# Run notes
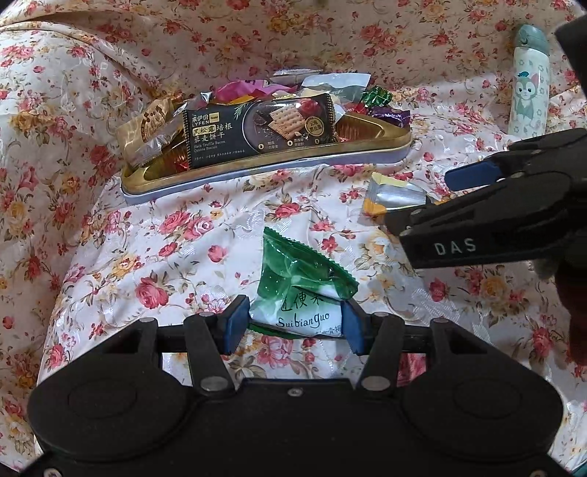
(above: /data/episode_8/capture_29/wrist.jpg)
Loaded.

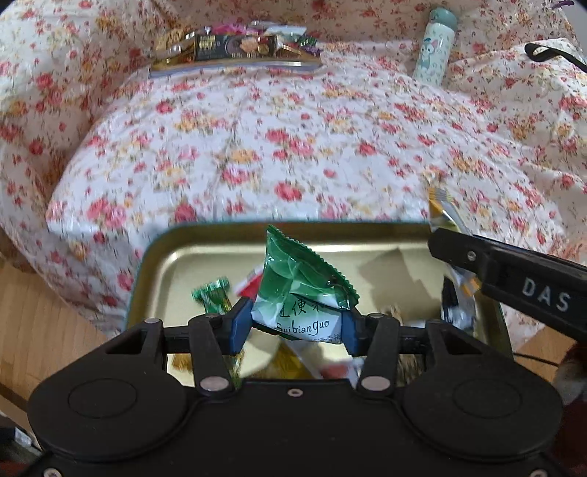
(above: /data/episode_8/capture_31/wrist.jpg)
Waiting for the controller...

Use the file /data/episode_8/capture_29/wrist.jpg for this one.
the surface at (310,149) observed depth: 0.224 metres
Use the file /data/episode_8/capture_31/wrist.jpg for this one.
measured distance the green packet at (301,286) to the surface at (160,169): 0.218 metres
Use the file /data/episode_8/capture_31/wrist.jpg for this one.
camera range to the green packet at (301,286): 0.137 metres
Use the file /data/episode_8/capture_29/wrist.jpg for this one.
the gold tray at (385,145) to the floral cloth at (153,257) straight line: 0.218 metres
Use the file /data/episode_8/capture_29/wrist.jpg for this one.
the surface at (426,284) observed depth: 0.165 metres
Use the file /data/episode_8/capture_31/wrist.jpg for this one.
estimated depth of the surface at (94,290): 0.283 metres
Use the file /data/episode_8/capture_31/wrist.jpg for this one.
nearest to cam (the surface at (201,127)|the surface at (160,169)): the surface at (160,169)
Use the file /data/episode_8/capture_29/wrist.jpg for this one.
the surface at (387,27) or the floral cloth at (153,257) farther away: the surface at (387,27)
